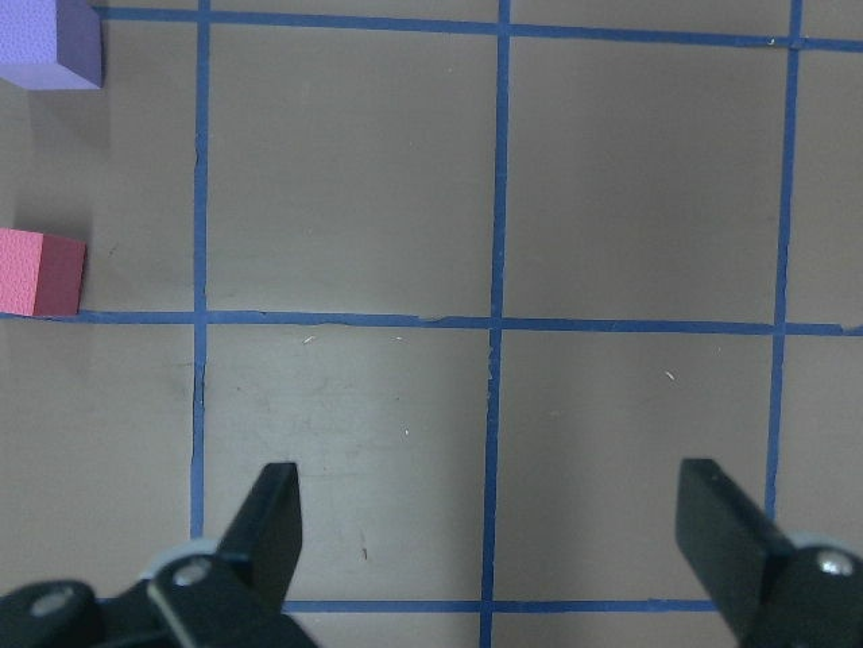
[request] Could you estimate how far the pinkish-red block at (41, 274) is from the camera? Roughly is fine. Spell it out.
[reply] Four hundred forty-eight millimetres.
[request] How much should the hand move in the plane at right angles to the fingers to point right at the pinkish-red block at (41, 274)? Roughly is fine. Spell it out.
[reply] Left: three hundred four millimetres / up: twelve millimetres.
